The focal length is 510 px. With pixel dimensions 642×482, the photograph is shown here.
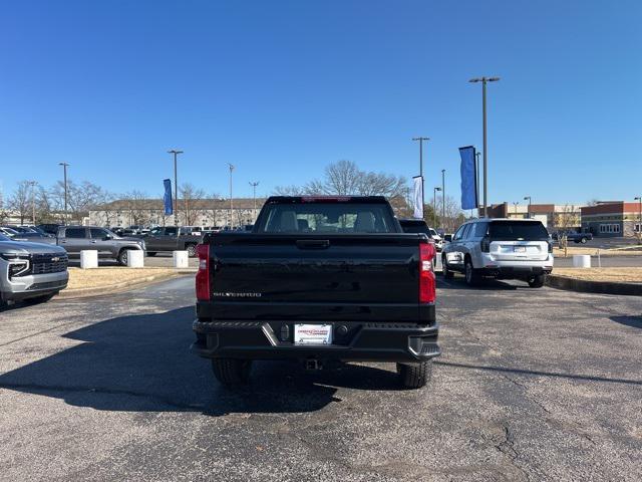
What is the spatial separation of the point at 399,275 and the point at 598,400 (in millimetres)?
2353

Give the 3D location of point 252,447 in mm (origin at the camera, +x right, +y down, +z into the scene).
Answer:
(-498, 1493, 3666)

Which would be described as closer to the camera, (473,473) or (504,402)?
(473,473)

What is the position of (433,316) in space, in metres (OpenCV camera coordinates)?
(0.91, 0.61, 4.06)

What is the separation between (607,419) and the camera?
4.18m

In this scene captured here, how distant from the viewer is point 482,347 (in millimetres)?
6664

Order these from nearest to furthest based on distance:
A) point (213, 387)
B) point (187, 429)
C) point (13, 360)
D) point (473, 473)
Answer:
point (473, 473), point (187, 429), point (213, 387), point (13, 360)

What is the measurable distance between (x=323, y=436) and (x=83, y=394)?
2531mm

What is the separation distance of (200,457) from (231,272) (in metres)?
1.37

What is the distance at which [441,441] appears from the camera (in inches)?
148

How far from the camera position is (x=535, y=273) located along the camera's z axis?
12.4m

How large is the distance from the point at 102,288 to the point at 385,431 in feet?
33.8

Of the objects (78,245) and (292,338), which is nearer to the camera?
(292,338)

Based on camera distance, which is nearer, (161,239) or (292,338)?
(292,338)

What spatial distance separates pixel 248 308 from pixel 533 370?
3.45 meters

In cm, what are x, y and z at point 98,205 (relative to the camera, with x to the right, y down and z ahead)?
(-3074, -493, 7000)

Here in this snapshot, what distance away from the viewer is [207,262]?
13.5 feet

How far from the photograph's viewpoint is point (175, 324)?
8273 millimetres

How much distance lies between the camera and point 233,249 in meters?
4.09

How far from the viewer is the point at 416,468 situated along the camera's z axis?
11.0 feet

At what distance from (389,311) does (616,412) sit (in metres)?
2.20

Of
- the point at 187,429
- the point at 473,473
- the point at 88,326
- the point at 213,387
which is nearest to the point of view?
the point at 473,473

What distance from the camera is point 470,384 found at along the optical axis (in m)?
5.12
